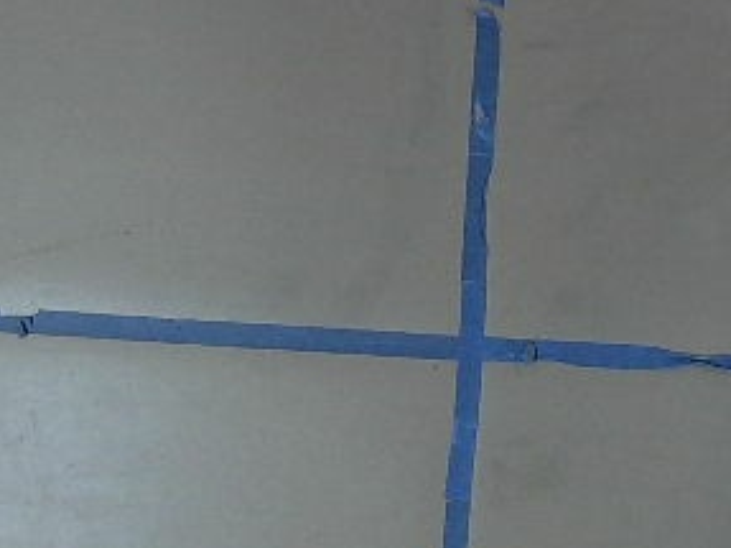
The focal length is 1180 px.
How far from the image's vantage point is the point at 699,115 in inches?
18.31

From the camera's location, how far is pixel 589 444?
0.472m

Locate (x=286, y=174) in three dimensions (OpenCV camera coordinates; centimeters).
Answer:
(-3.1, -3.9, 47.2)

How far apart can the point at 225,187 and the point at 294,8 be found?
7.4 centimetres

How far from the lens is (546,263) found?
0.470 m

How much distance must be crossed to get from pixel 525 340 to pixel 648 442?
6.4 cm

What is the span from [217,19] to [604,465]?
9.21 inches

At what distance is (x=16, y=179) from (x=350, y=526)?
193mm

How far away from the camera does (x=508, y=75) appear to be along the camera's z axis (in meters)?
0.467

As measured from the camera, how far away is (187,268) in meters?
0.476

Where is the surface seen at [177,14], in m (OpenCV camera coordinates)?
(-0.074, -0.102, 0.472)

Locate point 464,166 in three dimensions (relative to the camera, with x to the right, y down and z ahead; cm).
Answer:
(3.9, -4.2, 46.9)

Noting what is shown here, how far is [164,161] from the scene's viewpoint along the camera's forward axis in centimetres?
47.4

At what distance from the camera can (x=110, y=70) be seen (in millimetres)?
474

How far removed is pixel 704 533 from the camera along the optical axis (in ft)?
1.545

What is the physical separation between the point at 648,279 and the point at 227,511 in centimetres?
19.3

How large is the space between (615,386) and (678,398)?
26 mm

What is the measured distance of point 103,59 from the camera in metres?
0.474
